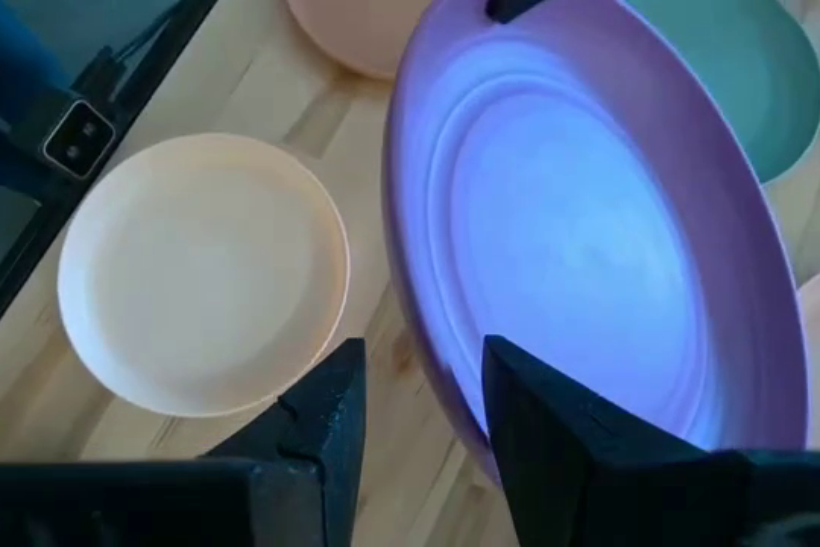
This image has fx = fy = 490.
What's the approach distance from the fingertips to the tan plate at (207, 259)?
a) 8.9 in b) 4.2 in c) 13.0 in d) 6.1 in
a
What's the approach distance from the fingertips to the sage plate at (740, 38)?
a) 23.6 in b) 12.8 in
b
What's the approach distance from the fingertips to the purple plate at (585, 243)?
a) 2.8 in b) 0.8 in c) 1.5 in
a
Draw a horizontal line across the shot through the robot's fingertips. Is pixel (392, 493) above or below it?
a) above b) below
b
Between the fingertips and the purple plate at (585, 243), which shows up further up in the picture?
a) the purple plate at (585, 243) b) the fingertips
a
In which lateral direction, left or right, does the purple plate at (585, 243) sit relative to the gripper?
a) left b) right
b
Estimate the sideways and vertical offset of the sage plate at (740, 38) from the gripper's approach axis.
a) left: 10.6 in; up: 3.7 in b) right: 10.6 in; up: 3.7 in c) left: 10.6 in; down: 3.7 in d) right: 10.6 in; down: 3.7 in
b
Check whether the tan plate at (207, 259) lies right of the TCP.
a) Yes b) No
b
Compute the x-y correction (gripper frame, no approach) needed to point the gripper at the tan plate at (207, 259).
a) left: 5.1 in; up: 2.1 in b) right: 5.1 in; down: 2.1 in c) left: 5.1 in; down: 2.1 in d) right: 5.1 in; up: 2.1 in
c
